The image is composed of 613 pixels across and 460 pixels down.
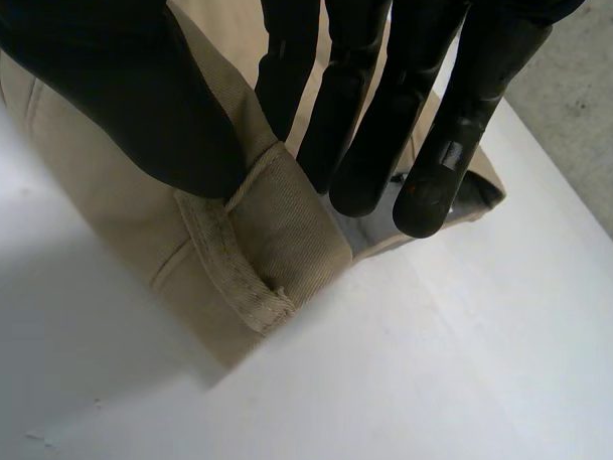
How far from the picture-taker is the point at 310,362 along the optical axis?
0.556 feet

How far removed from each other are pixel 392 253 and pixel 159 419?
0.158 metres

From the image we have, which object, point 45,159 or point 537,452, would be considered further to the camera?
point 537,452

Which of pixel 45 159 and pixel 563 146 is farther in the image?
pixel 563 146

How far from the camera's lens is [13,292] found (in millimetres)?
117

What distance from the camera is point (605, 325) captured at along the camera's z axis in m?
0.412

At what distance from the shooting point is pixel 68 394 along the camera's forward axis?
0.114 meters

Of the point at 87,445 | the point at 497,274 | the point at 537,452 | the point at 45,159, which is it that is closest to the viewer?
the point at 87,445

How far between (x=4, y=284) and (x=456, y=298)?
23.8cm

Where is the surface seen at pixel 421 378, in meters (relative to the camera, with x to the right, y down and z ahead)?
(0.059, 0.077, 0.205)

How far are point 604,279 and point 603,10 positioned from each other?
1.272ft

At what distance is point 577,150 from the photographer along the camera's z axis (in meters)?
0.629

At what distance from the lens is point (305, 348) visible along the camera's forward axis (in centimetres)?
17.1

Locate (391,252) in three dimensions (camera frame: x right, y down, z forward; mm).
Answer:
(51, 13, 240)

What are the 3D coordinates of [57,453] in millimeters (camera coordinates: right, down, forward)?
(-68, 61, 107)

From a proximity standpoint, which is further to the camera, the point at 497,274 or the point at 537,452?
the point at 497,274

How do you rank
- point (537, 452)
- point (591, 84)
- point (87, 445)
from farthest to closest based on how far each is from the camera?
point (591, 84) → point (537, 452) → point (87, 445)

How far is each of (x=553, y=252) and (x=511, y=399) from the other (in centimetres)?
23.6

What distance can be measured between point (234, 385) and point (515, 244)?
0.316 metres

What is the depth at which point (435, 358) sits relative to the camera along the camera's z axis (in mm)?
219

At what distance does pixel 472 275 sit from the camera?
0.939ft

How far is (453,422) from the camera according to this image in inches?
8.09

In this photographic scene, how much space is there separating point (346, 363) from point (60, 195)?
13.5cm
